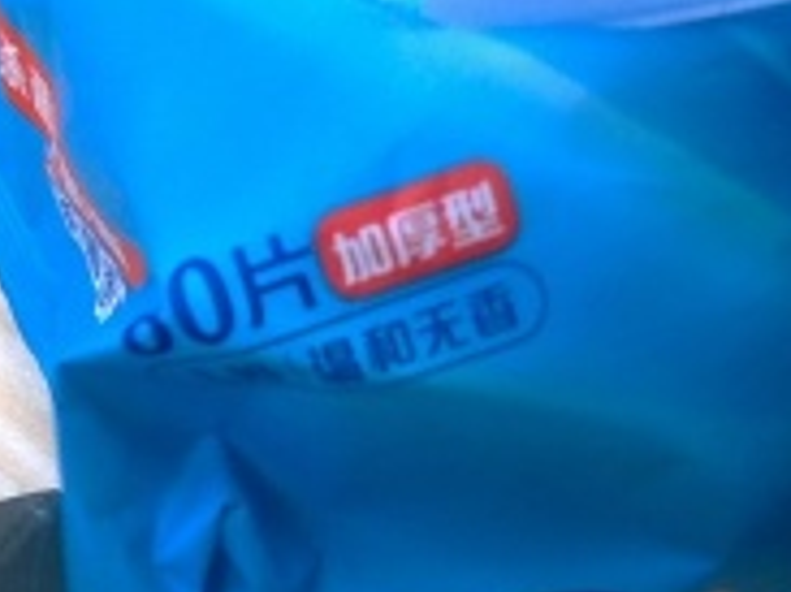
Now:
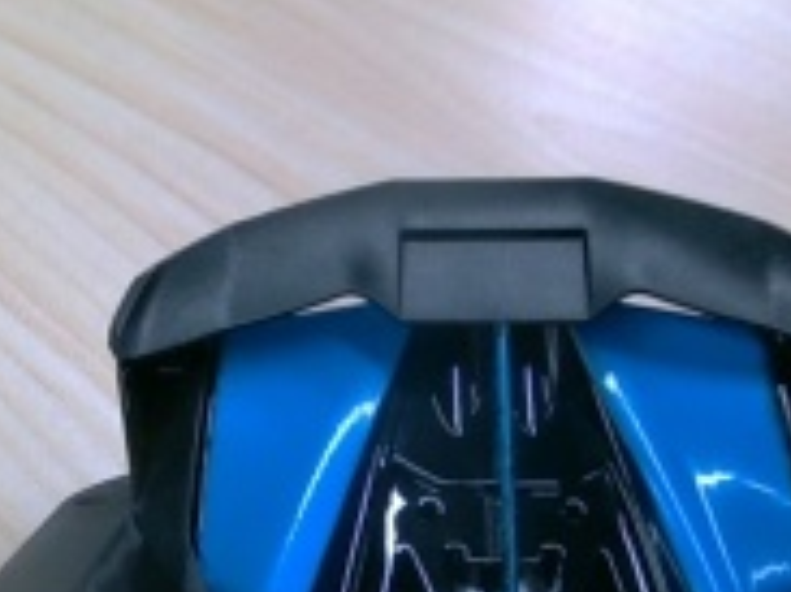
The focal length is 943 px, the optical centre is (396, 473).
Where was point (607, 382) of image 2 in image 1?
out of view
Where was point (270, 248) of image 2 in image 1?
out of view
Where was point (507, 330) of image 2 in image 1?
out of view
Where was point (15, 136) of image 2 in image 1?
out of view
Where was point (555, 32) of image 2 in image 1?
out of view
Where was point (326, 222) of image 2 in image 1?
out of view
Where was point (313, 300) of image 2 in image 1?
out of view
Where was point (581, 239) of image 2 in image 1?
out of view
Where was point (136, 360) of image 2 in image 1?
out of view
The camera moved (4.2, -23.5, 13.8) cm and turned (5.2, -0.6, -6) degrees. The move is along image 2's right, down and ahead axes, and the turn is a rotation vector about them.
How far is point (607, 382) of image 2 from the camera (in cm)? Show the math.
Match in image 1: out of view, so can't triangulate
Estimated depth ≈ 7.6 cm
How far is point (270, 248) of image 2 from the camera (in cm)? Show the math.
Match in image 1: out of view, so can't triangulate
Estimated depth ≈ 8.0 cm
